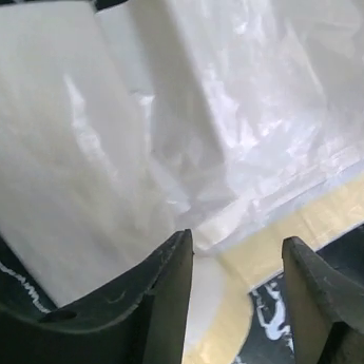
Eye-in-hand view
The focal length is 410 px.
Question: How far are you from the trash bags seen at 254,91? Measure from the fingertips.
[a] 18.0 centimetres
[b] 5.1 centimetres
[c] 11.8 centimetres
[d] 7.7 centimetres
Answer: [c] 11.8 centimetres

